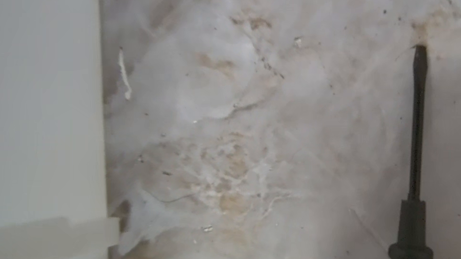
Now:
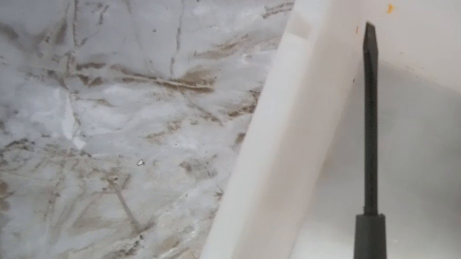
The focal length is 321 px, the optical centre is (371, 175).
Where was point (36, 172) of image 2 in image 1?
out of view
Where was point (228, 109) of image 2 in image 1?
out of view
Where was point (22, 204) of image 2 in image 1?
out of view
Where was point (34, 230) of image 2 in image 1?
out of view
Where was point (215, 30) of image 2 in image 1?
out of view
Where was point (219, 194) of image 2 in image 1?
out of view
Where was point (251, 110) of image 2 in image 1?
out of view
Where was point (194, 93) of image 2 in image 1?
out of view
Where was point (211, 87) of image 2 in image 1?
out of view
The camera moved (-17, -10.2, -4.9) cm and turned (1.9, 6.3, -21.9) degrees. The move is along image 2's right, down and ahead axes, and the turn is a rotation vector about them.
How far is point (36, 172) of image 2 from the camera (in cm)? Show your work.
Match in image 1: out of view, so can't triangulate
Depth by eye ≈ 17.8 cm
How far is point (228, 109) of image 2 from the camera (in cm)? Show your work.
Match in image 1: out of view, so can't triangulate
Depth by eye ≈ 17.6 cm
